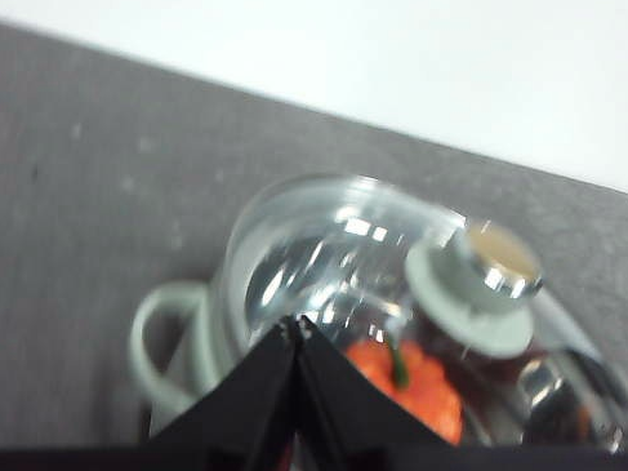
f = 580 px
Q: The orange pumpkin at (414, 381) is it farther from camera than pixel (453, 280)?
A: Yes
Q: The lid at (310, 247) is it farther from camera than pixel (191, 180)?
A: No
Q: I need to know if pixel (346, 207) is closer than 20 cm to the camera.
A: No
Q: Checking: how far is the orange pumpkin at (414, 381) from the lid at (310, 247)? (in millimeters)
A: Roughly 102 mm
